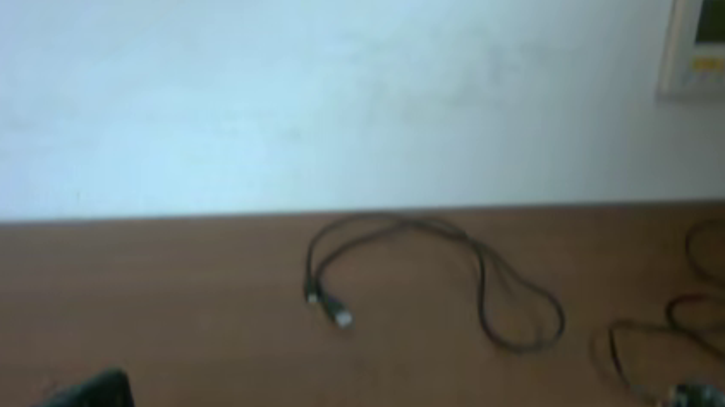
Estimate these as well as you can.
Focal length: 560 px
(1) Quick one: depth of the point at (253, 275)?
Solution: 57.3 cm
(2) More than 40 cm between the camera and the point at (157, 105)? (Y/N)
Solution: Y
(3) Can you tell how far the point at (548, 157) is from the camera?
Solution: 65.4 cm
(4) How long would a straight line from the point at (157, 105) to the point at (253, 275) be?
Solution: 22.6 cm
